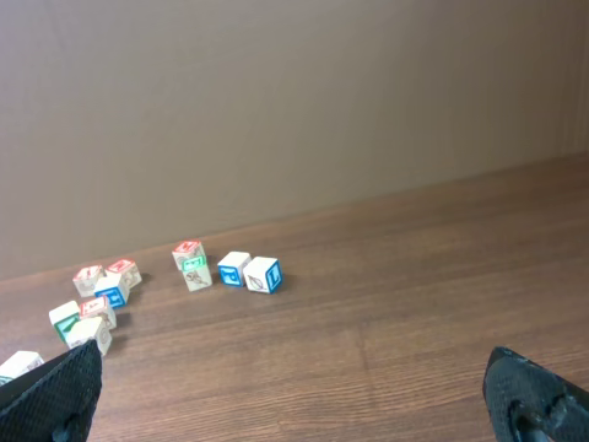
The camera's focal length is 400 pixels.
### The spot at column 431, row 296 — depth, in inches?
15.7 in.

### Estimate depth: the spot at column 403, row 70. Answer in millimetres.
561 mm.

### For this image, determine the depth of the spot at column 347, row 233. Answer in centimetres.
55.0 cm.

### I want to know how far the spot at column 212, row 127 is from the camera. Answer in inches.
22.5 in.

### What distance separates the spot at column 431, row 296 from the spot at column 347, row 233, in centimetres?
17.5 cm.

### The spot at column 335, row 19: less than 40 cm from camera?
No.

